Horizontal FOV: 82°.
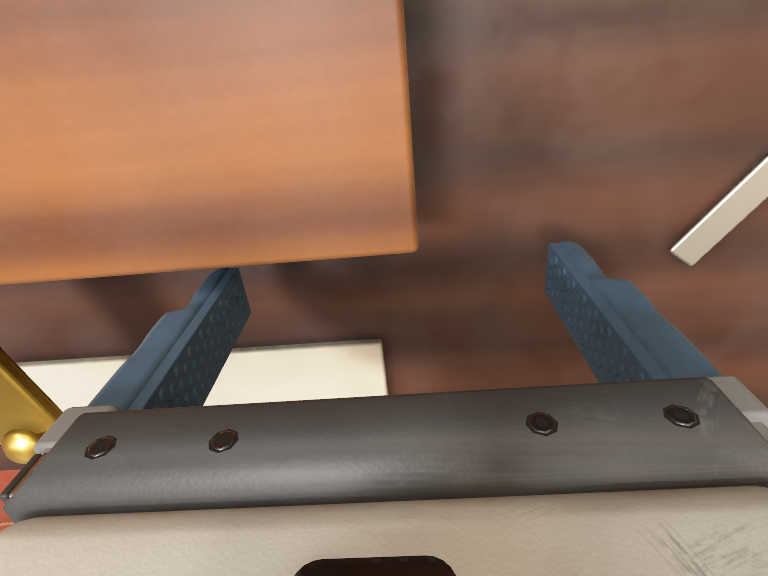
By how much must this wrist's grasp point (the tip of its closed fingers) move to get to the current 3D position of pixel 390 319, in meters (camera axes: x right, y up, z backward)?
(0.000, -0.019, -0.056)

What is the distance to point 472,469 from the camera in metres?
0.06

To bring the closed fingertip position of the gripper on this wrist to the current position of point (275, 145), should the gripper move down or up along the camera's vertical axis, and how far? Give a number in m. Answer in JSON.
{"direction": "up", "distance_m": 0.034}

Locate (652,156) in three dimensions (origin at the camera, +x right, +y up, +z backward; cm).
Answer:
(10.8, 5.3, -17.9)

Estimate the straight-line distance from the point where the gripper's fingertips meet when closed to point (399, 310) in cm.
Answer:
5.6

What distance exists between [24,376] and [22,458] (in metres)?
0.03

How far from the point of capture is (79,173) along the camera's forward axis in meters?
0.12

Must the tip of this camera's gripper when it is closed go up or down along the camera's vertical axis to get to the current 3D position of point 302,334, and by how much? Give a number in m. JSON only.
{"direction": "down", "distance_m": 0.027}

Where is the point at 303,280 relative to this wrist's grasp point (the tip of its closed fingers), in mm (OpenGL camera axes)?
(-41, 0, -47)

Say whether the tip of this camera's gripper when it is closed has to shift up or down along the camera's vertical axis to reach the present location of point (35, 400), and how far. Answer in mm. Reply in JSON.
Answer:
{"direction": "down", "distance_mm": 42}

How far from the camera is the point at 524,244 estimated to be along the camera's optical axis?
0.20m

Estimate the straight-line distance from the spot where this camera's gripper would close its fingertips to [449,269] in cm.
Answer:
5.1

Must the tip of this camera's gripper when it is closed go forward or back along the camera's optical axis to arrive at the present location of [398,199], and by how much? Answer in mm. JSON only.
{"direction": "back", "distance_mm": 41}

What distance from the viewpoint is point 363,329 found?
22.3 cm

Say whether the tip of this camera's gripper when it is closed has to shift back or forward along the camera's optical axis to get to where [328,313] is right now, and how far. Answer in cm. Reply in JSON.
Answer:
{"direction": "forward", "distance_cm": 5.5}

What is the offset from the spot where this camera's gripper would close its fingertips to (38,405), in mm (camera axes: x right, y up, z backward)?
(-122, -44, 11)

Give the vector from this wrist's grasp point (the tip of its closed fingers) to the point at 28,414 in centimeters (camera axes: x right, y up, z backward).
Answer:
(-12.6, -4.7, 1.0)

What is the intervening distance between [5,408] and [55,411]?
0.048ft

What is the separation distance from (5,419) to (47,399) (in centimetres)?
1.6

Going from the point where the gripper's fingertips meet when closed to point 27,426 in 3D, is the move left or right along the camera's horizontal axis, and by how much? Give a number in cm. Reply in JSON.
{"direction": "left", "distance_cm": 12.9}
